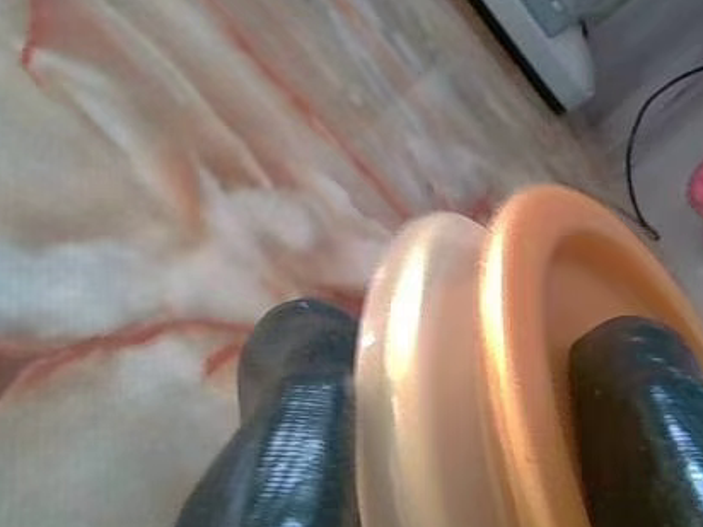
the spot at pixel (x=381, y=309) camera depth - 8.1 cm
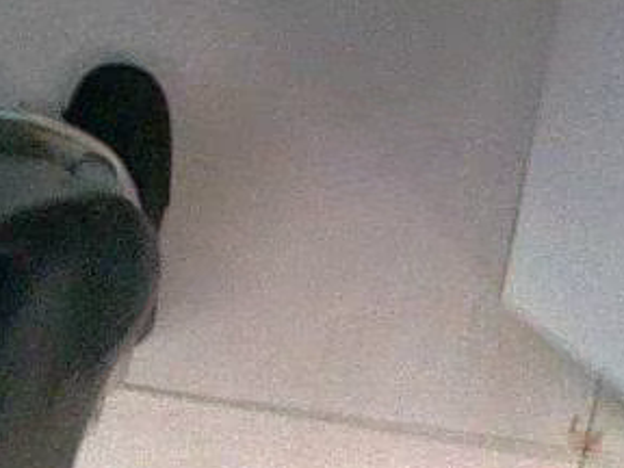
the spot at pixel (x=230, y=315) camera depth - 64.7 cm
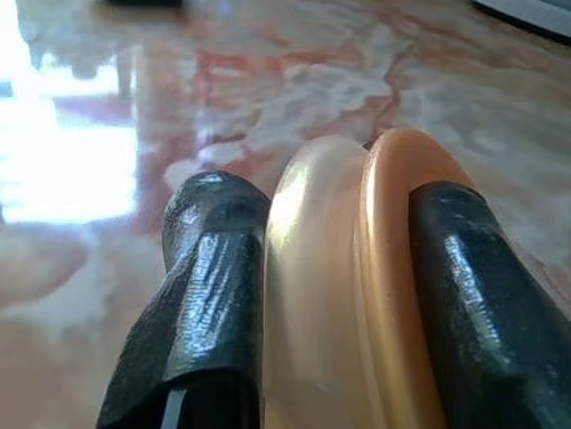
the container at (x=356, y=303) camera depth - 7.3 cm
